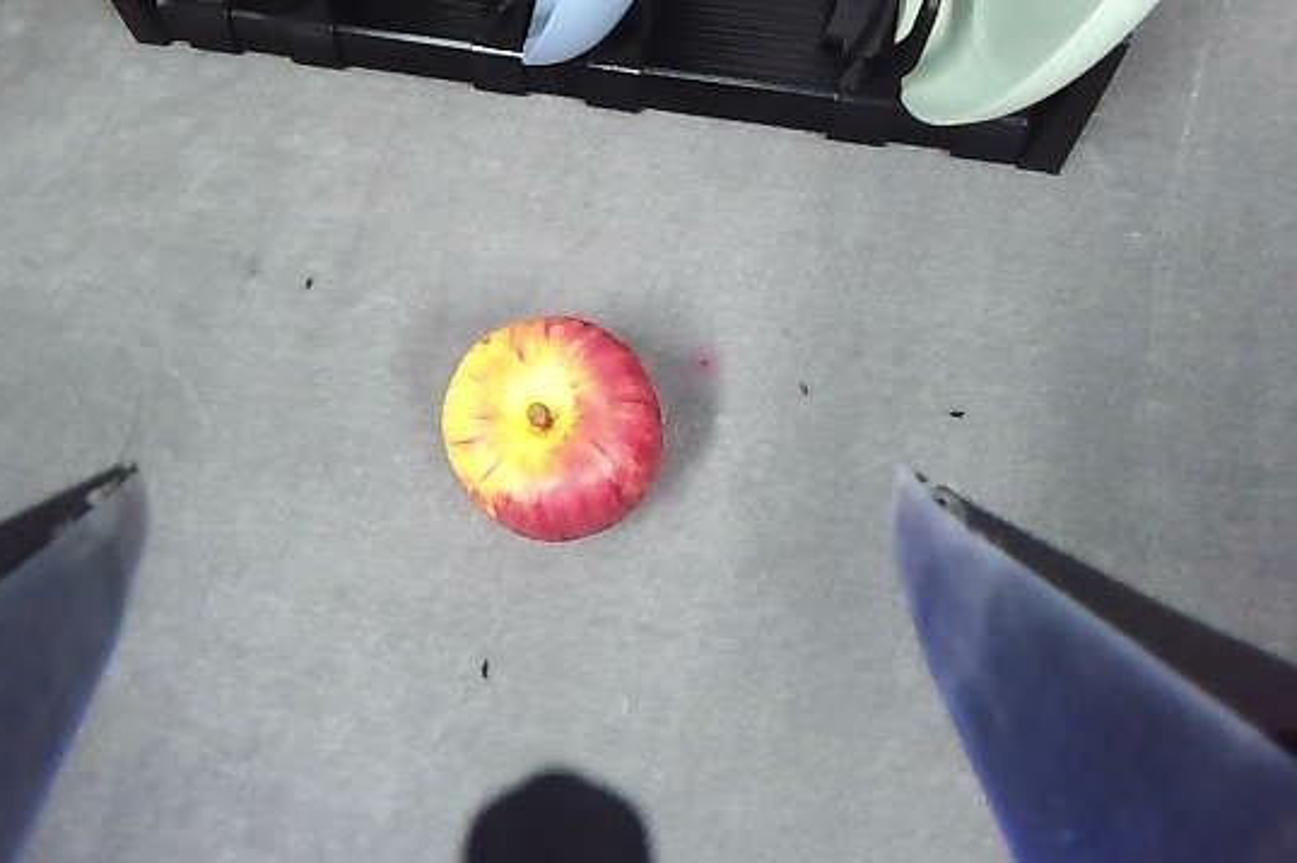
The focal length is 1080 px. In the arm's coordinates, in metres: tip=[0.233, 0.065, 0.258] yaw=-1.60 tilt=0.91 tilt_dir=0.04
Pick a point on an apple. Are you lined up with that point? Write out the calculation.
Apple: pixel (553, 427)
Where the gripper would land if lowered straight down: (596, 763)
Gap right in the picture ≈ -0.011 m
Gap up in the picture ≈ 0.088 m
Picture right, in the arm's axes = (cos(yaw), sin(yaw)) = (cos(-1.60), sin(-1.60)) = (-0.029, -1.000)
Picture up, in the arm's axes = (-sin(yaw), cos(yaw)) = (1.000, -0.029)
Move = gap right · picture right + gap up · picture up = -0.011 · (-0.029, -1.000) + 0.088 · (1.000, -0.029) = (0.088, 0.008) m
Target = tip + move = (0.233, 0.065) + (0.088, 0.008) = (0.321, 0.073) m
Length of the move = √(0.088² + 0.008²) = 0.088 m
Lined up (within 0.02 m)? 0.088 ≥ 0.02, so no
